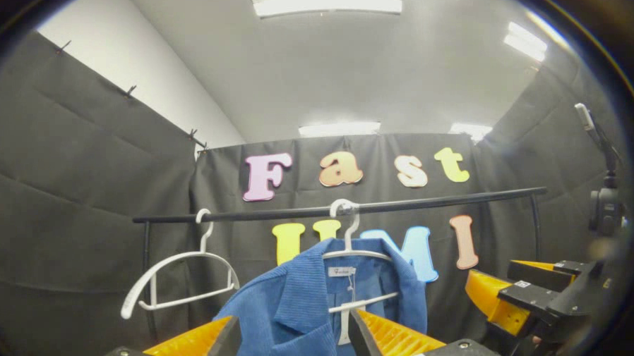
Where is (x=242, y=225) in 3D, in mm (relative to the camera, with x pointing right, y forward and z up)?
(-410, 1173, -299)

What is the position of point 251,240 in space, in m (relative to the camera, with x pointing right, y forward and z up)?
(-0.345, 1.124, -0.375)

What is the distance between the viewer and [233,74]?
2.328m

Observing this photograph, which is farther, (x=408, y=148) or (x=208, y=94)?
(x=208, y=94)

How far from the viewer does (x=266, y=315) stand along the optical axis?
0.789 feet

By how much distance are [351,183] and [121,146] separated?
130.9 cm

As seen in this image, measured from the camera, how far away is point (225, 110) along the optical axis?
9.669 ft

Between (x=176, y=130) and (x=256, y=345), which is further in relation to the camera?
(x=176, y=130)

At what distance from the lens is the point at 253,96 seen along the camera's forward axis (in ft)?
8.955

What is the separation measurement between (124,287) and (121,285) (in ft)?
0.077

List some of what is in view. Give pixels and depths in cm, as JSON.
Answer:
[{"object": "single blue jacket", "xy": [286, 346], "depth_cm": 21.7}]

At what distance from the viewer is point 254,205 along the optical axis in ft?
4.145

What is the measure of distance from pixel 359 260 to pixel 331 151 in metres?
1.124

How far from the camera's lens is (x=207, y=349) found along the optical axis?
0.244 ft

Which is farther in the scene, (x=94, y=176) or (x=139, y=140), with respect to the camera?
(x=139, y=140)

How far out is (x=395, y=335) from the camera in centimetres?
9.2

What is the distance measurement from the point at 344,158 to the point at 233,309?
1.254 m

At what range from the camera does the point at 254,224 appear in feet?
3.844
